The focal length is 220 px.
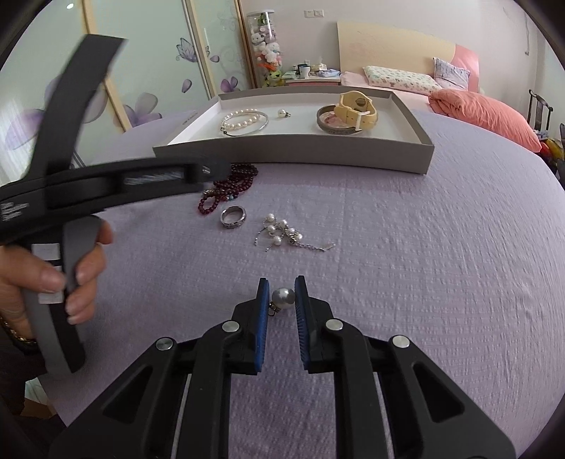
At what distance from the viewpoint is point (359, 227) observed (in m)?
0.157

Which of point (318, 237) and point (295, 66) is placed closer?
point (318, 237)

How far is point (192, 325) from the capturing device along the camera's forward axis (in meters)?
0.125

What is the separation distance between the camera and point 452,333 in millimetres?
95

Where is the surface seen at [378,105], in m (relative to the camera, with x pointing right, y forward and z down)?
(0.164, 0.300, -0.210)

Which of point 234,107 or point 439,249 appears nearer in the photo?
point 439,249

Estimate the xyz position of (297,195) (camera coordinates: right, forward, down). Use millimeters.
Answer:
(14, 188, -30)

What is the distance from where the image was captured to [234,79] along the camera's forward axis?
1.537 metres

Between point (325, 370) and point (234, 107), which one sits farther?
point (234, 107)

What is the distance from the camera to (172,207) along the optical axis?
20.2 centimetres

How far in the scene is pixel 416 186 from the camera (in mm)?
179

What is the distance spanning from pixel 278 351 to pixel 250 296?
4.0 centimetres

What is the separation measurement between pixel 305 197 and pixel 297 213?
2.0 cm

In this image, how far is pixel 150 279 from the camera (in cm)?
15.0

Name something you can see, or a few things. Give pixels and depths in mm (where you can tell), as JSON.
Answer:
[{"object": "dark red bead necklace", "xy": [233, 187]}, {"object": "grey pearl pendant", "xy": [283, 297], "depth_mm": 122}, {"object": "silver ring", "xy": [233, 217]}, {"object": "pearl chain", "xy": [286, 235]}, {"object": "purple cloth", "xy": [424, 265], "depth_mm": 129}, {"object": "grey tray", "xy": [293, 153], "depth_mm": 206}]

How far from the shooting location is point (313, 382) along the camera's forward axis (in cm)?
9.6

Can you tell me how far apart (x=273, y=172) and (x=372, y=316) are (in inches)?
6.31

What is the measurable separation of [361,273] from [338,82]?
1925 millimetres
